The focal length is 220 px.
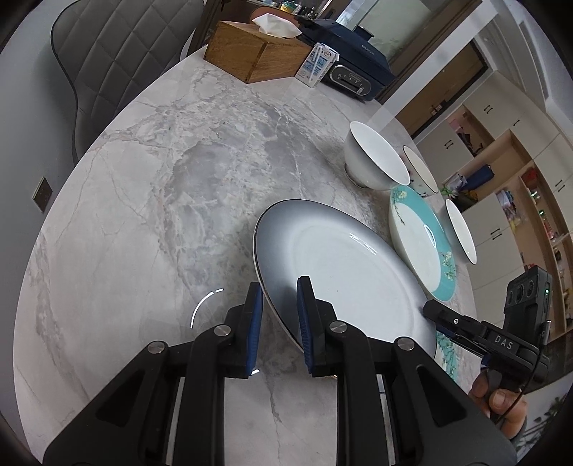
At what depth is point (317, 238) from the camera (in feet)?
0.622

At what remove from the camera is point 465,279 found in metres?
0.402

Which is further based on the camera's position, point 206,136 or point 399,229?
point 399,229

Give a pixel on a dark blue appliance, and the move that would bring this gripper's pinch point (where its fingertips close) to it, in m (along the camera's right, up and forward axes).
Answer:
[351,61], offset (0.192, 0.485, 0.312)

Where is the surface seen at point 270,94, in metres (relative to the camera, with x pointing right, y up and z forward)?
(-0.016, 0.235, 0.335)

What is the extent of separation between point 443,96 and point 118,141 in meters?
3.718

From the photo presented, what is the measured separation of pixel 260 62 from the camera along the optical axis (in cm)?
29.2

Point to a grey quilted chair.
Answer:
(107, 65)

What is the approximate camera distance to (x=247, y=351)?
71mm

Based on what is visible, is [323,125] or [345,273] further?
[323,125]

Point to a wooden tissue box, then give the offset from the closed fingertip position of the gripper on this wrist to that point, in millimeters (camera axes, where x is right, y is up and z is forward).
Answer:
[254,50], offset (-40, 325, 140)

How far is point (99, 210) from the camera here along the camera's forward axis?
5.25 inches

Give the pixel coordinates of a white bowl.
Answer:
(372,158)

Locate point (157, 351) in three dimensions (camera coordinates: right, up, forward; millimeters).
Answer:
(-44, -43, 61)

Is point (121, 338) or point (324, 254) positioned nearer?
point (121, 338)

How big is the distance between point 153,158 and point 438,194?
721 millimetres

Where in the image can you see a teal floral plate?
(423, 244)

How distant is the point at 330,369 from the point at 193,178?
0.605 feet

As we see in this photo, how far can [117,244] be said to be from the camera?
0.434ft

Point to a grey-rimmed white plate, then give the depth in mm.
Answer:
(344, 272), 184 mm

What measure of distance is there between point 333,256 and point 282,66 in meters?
0.395

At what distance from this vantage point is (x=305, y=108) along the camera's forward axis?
364 millimetres

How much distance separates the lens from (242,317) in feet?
0.290
